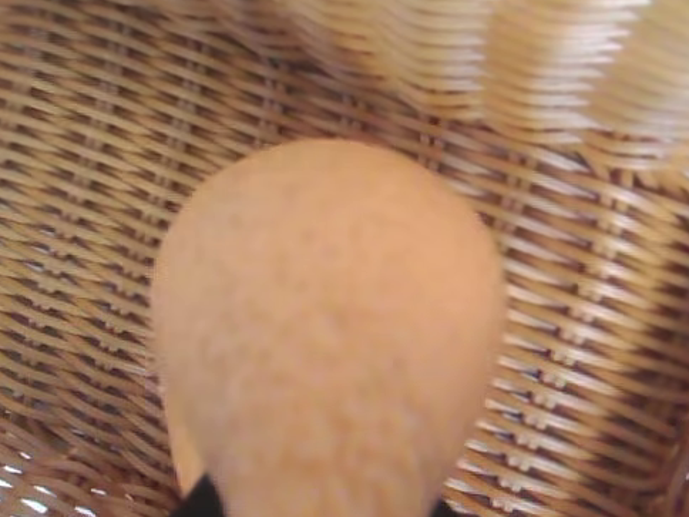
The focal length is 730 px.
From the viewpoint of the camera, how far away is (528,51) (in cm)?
14.7

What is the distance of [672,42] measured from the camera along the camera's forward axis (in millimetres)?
132

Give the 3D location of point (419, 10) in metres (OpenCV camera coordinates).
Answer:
(0.015, -0.049, 0.145)

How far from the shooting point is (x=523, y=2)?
134 mm

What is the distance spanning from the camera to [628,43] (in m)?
0.136

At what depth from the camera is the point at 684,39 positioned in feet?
0.429

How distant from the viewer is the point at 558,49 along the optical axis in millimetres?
143

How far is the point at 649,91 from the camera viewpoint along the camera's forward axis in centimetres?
14.7

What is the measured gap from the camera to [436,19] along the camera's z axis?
0.146 meters

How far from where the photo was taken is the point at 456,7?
14.1cm
